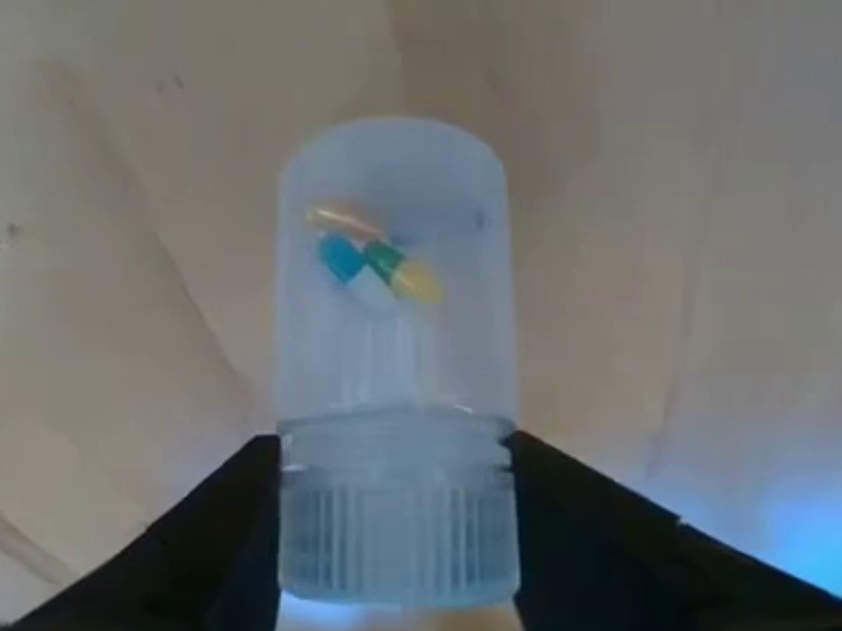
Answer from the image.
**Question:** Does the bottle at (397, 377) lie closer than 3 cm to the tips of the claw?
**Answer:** Yes.

